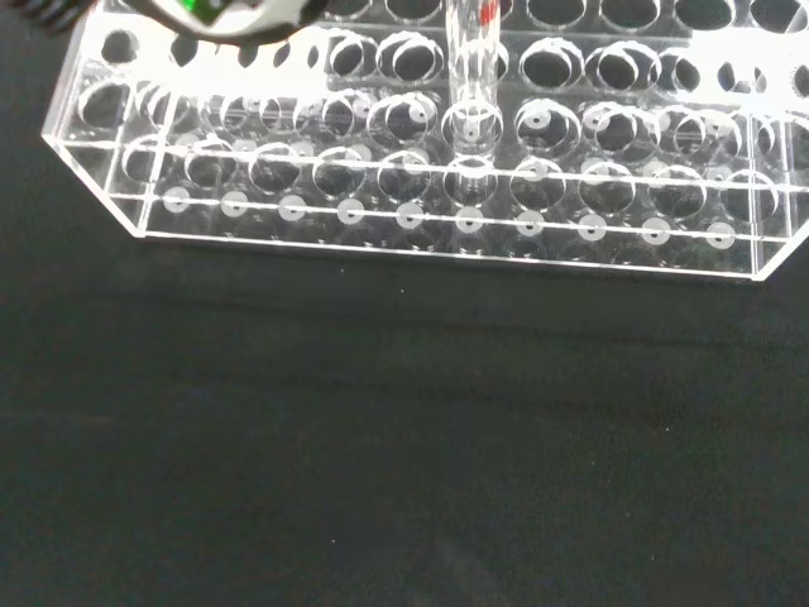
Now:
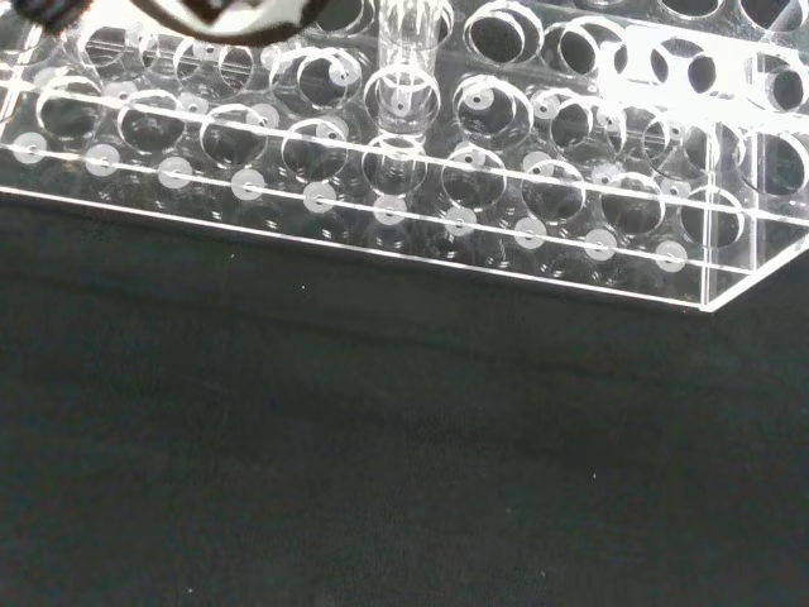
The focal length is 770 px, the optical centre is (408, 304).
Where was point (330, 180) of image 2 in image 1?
[417, 200]
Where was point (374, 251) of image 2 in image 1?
[459, 255]
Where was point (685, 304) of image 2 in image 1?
[738, 275]
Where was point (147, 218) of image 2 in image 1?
[272, 246]
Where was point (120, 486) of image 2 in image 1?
[270, 460]
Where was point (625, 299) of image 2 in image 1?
[682, 276]
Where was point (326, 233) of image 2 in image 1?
[416, 247]
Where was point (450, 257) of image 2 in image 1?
[525, 255]
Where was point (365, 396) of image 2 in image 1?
[462, 375]
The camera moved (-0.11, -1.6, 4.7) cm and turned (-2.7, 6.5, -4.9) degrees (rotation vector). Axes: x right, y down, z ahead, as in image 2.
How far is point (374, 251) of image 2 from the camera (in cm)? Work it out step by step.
Same point in image 1: (459, 255)
Lens distortion: small
With the camera's turn undone = (459, 255) rotated by (2.7, -6.5, 4.9) degrees = (377, 219)
Shift in y = 219 - 251 = -32 px
Pixels from centre = 219 - 304 = -85 px
Depth = (focal length * move down - pixels from centre * move ahead) / shift = (770 * (-1.6) - (-85) * 4.7) / (-32) = (-1232 - (-399.5)) / (-32) = -832.5 / (-32) = 26.0 cm
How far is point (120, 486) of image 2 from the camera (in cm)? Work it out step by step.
Same point in image 1: (270, 460)
Lens distortion: small
With the camera's turn undone = (270, 460) rotated by (2.7, -6.5, 4.9) degrees = (167, 410)
Shift in y = 410 - 486 = -76 px
Pixels from centre = 410 - 304 = 106 px
Depth = (focal length * move down - pixels from centre * move ahead) / shift = (770 * (-1.6) - 106 * 4.7) / (-76) = (-1232 - 498.2) / (-76) = -1730.2 / (-76) = 22.8 cm
